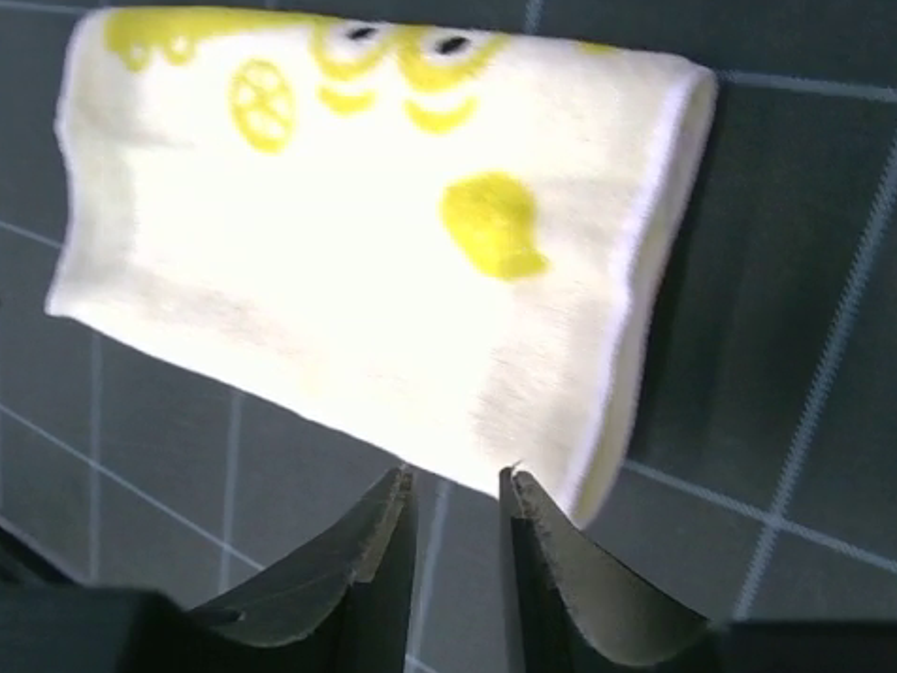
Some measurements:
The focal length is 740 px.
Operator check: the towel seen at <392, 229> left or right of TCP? left
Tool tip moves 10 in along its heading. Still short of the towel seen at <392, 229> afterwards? no
